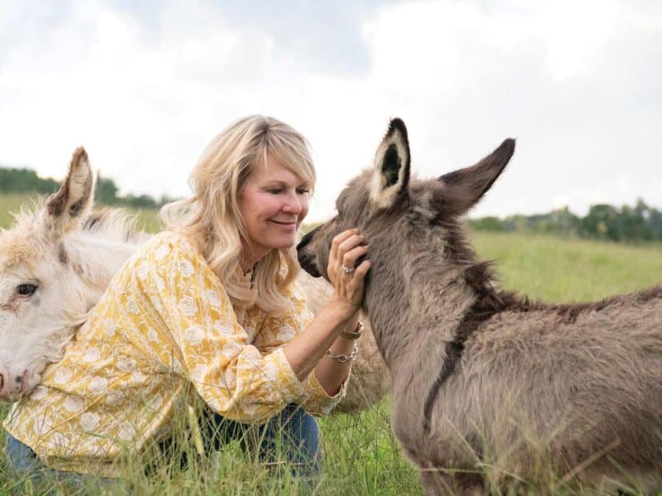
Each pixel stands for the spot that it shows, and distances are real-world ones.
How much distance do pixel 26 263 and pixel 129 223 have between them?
100cm

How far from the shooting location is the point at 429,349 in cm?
295

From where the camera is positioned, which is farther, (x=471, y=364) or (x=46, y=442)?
(x=46, y=442)

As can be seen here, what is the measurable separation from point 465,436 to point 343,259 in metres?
0.96

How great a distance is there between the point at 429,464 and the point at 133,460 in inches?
51.7

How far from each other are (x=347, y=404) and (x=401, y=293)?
2535 millimetres

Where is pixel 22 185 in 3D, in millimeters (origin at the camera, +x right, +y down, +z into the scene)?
(-12422, -2537, 29192)

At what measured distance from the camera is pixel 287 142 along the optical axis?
3.76 metres

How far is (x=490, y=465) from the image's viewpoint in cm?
257

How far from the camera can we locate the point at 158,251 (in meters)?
3.57

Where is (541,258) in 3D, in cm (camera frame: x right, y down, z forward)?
(441, 22, 1483)

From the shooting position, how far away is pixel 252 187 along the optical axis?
373 cm

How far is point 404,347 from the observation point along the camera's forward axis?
3.15 meters

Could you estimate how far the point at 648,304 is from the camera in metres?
2.69

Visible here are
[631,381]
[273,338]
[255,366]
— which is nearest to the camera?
[631,381]

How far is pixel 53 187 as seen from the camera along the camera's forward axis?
558cm

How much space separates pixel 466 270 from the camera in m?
3.04

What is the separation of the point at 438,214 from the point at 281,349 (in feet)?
3.17

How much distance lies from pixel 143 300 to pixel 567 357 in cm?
206

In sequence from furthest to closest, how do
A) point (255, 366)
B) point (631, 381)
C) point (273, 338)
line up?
point (273, 338)
point (255, 366)
point (631, 381)

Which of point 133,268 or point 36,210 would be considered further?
point 36,210

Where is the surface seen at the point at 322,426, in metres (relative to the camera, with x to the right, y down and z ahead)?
(-0.06, 1.24, 5.00)
